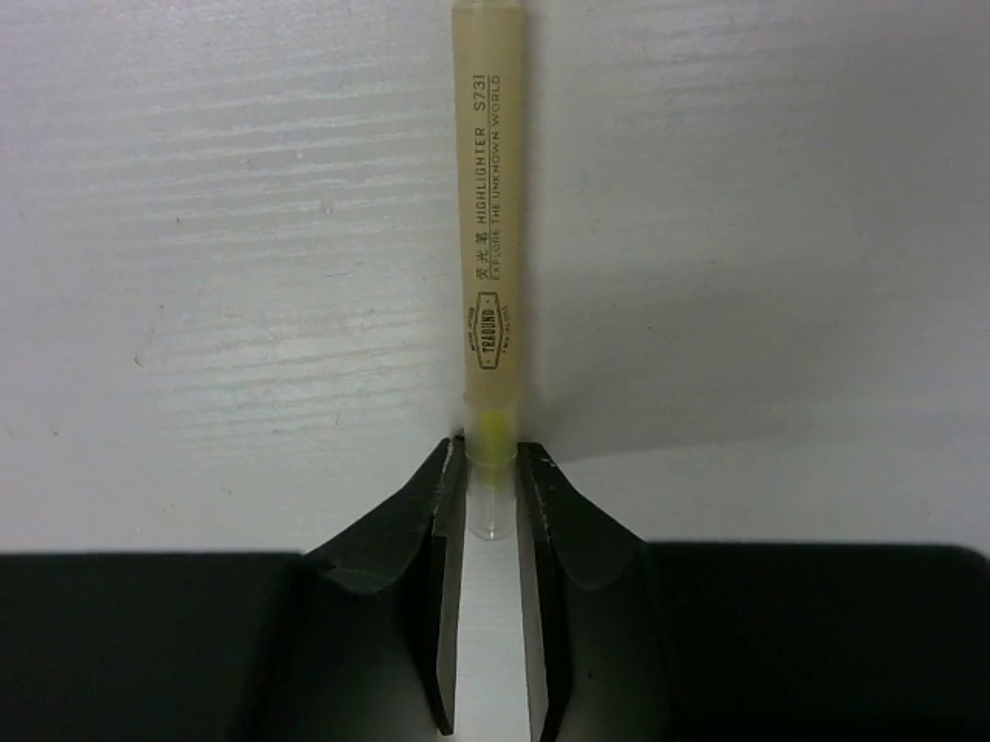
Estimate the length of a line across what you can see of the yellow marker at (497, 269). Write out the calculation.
Real span ≈ 1.1 cm
Endpoints: (463, 269), (518, 269)
Span in the image = 518 - 463 = 55 px
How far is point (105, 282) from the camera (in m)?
0.13
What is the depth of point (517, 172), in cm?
11.1
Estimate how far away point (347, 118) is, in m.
0.11
